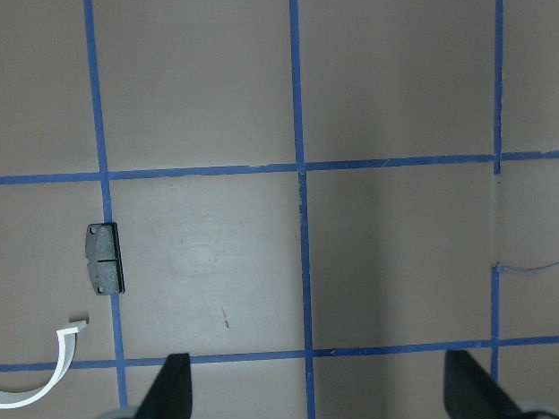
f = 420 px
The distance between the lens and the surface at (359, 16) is 49.1 cm.
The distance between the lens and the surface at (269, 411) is 54.0 cm.
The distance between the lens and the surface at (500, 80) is 50.1 cm.
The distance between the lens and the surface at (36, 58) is 49.1 cm.
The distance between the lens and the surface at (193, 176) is 50.8 cm.
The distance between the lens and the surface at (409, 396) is 54.0 cm.
